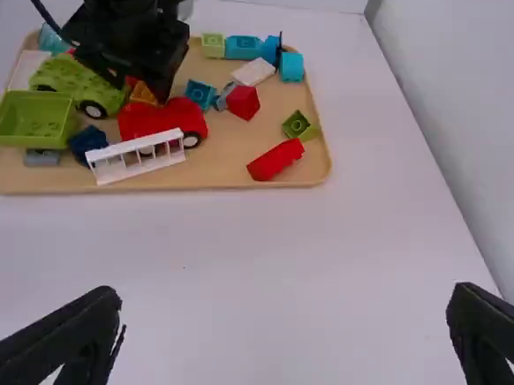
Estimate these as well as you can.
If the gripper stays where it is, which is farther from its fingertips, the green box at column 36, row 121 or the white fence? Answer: green box
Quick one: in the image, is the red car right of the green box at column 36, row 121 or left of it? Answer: right
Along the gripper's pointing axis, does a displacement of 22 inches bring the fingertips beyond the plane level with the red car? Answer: yes
